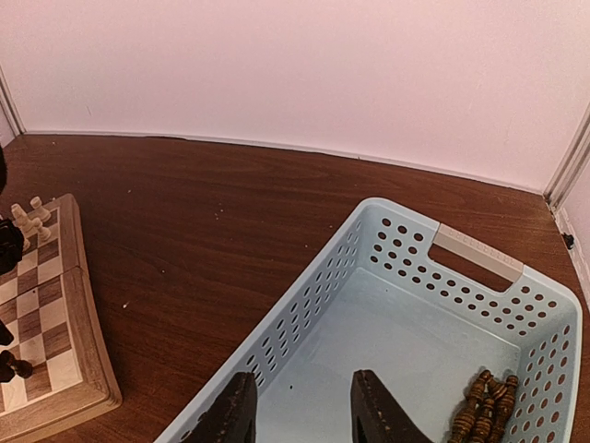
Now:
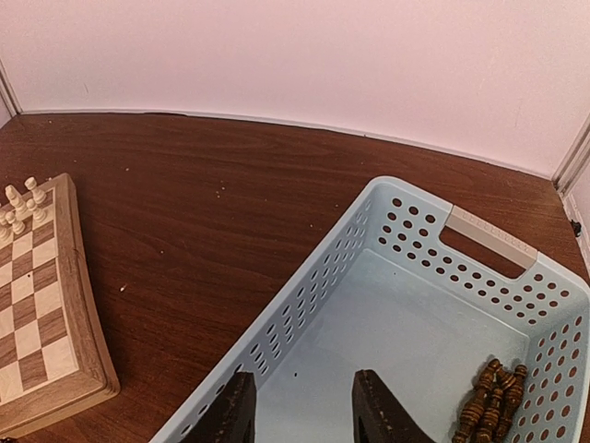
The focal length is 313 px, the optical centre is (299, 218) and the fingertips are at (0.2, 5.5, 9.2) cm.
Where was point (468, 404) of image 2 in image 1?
[459, 414]
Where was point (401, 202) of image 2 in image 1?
[390, 222]
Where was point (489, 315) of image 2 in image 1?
[480, 328]
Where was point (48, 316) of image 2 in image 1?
[53, 330]
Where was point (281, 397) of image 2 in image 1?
[278, 408]
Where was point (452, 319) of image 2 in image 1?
[444, 333]
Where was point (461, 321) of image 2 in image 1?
[453, 335]
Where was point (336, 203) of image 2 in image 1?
[330, 224]
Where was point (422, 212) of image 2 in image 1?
[411, 231]
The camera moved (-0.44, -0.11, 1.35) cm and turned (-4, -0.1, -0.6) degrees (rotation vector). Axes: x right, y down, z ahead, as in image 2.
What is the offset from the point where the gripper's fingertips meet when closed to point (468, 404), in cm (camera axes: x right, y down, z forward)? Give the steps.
In image 1: (459, 414)
Lens distortion: too large to triangulate
Depth ≈ 18.5 cm
Right of the camera ≈ 12.8 cm
Down from the camera ≈ 14.1 cm
From the fingertips = (right, down, depth) - fingertips = (12.8, 14.1, 18.5) - (0.2, 5.5, 9.2) = (12.6, 8.6, 9.3) cm
Between the fingers? no
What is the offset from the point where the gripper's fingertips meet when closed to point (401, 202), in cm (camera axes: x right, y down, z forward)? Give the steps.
In image 1: (390, 222)
Lens distortion: too large to triangulate
Depth ≈ 23.5 cm
Right of the camera ≈ 7.9 cm
Down from the camera ≈ -1.3 cm
From the fingertips = (right, down, depth) - fingertips = (7.9, -1.3, 23.5) - (0.2, 5.5, 9.2) = (7.7, -6.8, 14.3) cm
Between the fingers? no
